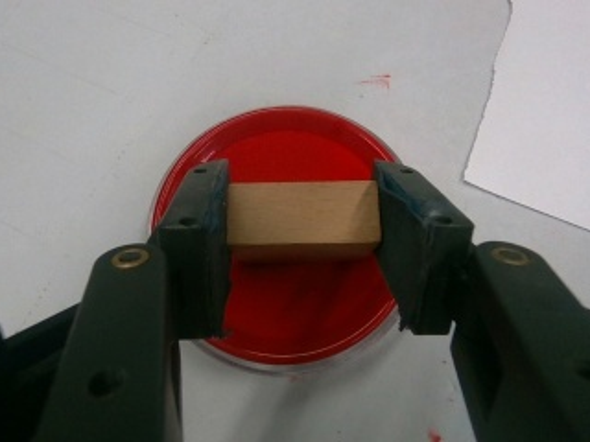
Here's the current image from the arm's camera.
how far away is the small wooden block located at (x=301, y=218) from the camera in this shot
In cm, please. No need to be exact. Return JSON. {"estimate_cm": 9}
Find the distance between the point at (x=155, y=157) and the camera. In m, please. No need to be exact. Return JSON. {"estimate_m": 0.14}
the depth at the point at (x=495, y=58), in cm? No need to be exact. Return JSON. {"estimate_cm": 14}
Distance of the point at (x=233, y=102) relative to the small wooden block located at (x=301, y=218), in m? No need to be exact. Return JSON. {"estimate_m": 0.07}
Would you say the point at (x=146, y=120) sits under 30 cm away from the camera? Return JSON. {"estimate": true}
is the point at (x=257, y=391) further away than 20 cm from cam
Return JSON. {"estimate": false}
